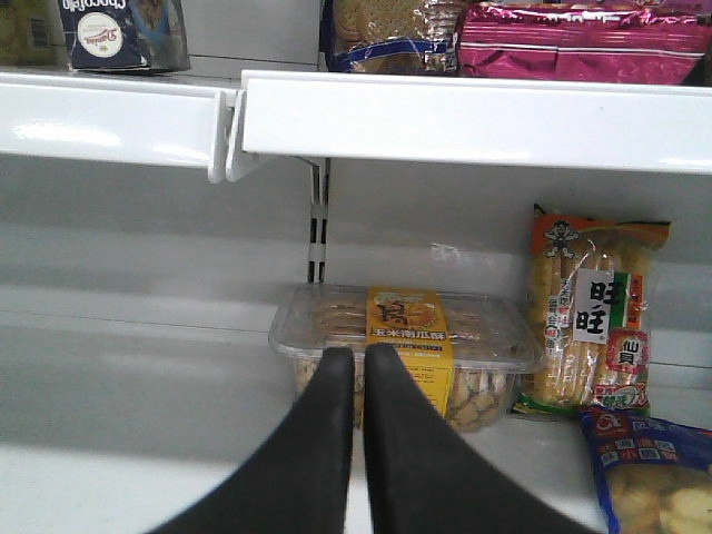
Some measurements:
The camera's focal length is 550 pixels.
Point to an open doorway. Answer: not in this picture
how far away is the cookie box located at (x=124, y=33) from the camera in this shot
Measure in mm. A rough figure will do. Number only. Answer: 310
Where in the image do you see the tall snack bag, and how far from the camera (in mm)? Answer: (x=590, y=310), 530 mm
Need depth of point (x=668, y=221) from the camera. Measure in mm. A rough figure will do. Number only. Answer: 550
